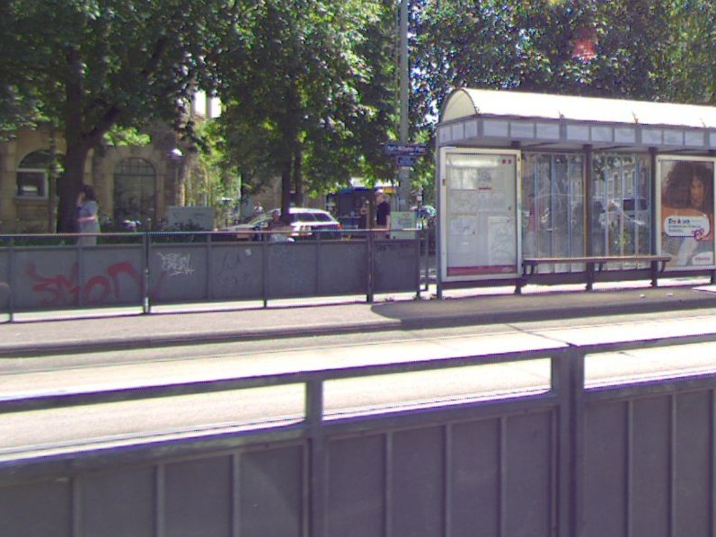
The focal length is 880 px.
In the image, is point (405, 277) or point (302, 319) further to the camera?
point (405, 277)

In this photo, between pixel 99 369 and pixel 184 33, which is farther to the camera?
pixel 184 33

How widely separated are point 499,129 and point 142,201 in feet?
132

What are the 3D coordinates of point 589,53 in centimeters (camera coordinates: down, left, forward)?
(-521, -582, 2147)

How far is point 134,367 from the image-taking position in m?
9.33

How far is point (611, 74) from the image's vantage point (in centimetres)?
2298

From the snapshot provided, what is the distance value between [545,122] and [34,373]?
675cm

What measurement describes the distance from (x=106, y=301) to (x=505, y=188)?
220 inches

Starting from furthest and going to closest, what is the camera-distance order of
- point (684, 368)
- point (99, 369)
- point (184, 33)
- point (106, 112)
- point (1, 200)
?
point (1, 200), point (106, 112), point (184, 33), point (99, 369), point (684, 368)

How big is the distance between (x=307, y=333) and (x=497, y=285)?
151 inches

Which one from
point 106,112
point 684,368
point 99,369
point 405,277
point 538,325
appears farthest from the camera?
point 106,112

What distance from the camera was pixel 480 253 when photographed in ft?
42.8

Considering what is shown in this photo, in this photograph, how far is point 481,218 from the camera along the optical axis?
13.0 metres

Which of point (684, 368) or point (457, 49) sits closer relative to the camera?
point (684, 368)

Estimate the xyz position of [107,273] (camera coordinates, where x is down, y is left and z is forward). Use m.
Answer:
(0.03, 2.92, 11.53)

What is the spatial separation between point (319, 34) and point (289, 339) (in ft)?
39.5

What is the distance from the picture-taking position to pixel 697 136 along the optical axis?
41.8 ft

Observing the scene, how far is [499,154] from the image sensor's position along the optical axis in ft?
42.7

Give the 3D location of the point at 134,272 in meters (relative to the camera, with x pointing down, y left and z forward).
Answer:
(0.03, 2.64, 11.61)

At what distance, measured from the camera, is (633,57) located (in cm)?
2546

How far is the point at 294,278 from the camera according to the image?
40.1ft

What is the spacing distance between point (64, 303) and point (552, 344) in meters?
5.78

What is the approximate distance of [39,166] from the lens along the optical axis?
43.0 m
